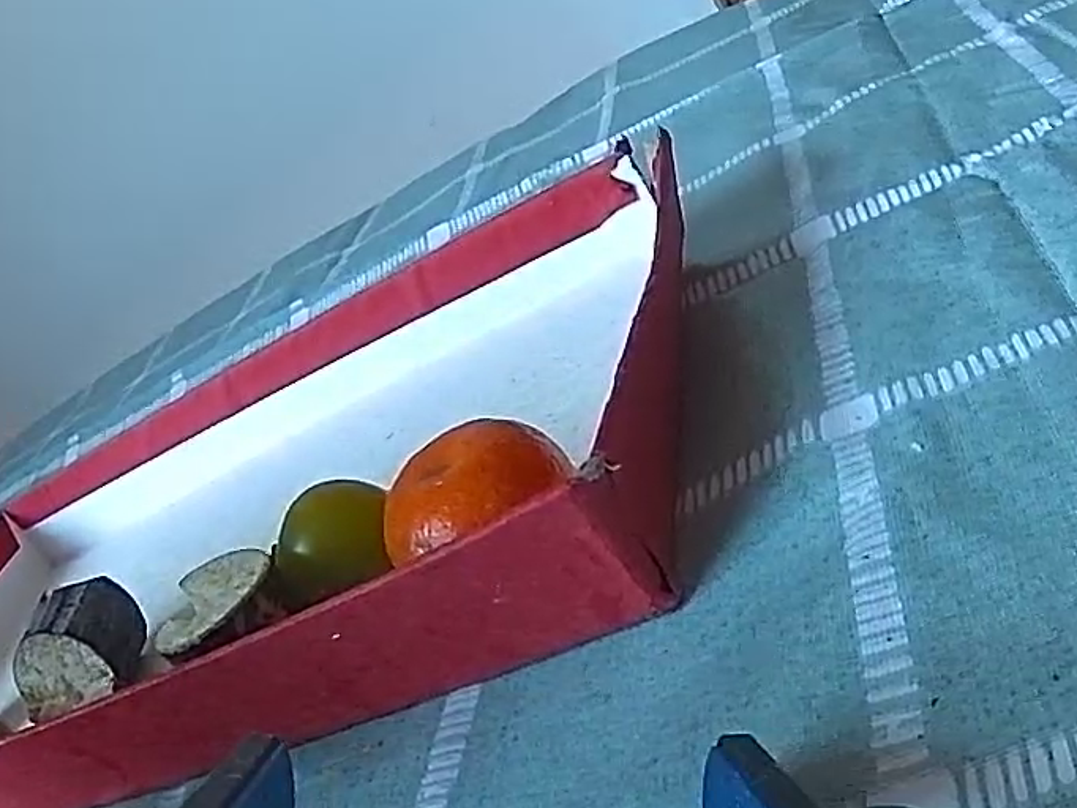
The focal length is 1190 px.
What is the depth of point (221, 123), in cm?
93.9
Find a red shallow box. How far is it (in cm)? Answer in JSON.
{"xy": [542, 313], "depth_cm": 39.0}
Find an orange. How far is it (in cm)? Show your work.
Position in the image: (480, 471)
Endpoints: (383, 523), (545, 436)
Size in the image = √((545 − 383)² + (523 − 436)²) = 184 px
Actual size ≈ 4.0 cm
Distance = focal length × actual size ÷ size in the image = 1190 × 4.0 ÷ 184 = 25.9 cm
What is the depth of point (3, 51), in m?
0.90
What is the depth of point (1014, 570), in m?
0.18
